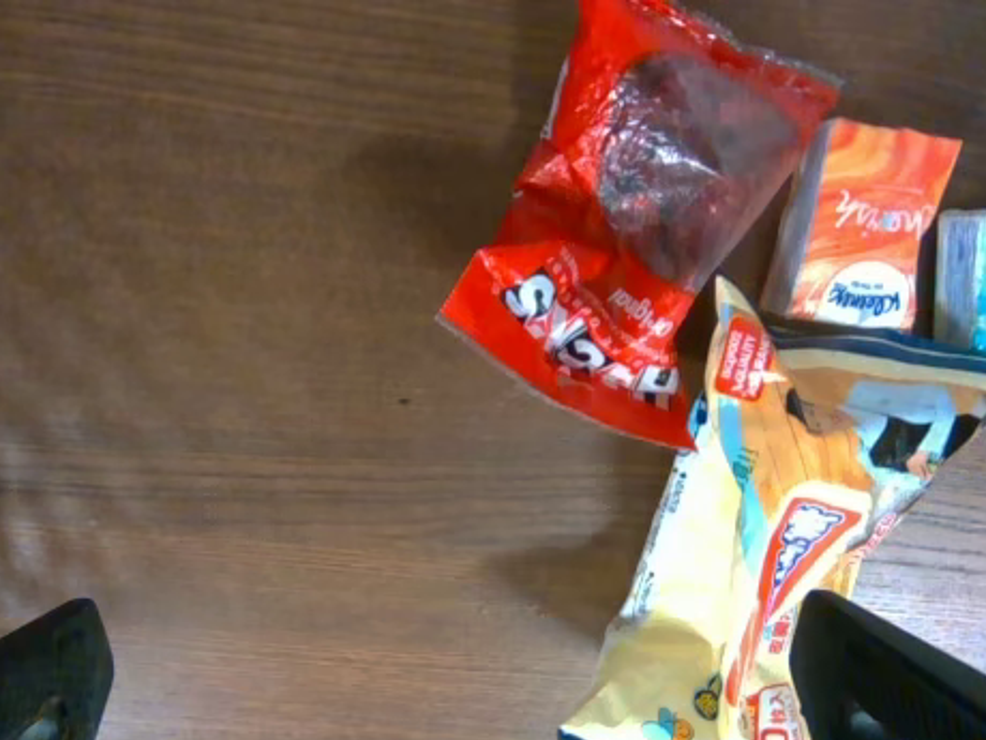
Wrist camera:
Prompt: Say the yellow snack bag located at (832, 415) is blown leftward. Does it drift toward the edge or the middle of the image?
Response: the middle

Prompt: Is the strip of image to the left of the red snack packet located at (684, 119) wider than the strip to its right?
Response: yes

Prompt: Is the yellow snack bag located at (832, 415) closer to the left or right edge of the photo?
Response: right

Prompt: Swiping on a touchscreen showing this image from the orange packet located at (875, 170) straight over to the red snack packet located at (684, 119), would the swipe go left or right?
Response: left

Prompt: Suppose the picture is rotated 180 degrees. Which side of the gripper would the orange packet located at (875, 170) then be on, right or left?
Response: left

